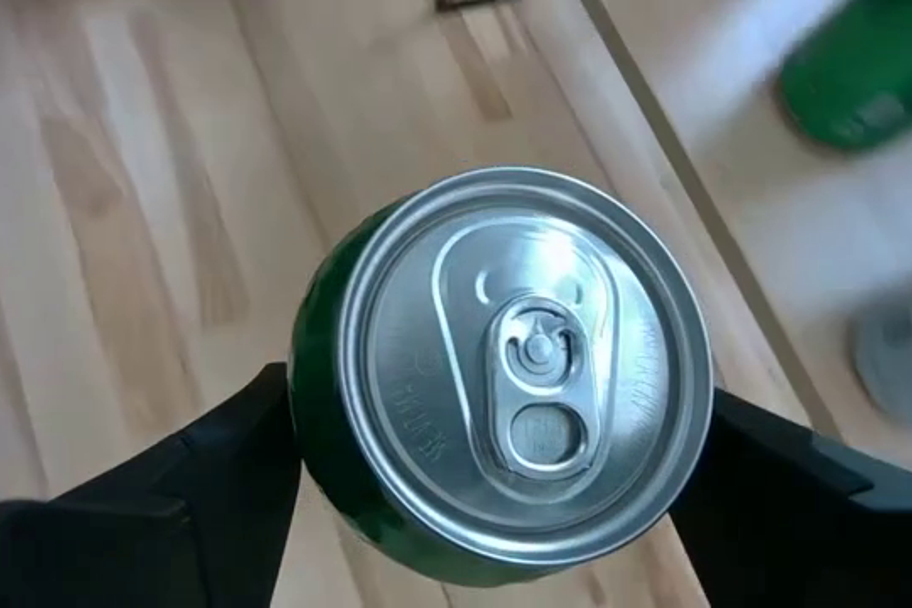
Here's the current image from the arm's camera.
| the green can near [885, 66] approach depth from fingertips (centimetres) | 13.9 |
| Up/down (gripper camera) from the gripper axis to the green can near [885, 66] | up |
| the green can near [885, 66] left-right relation to gripper | right |
| the placed can near [502, 385] vert. offset from the gripper's centerline, wrist cam (centimetres; positive means down) | -2.1 |
| estimated depth of the placed can near [502, 385] (centimetres) | 7.0 |
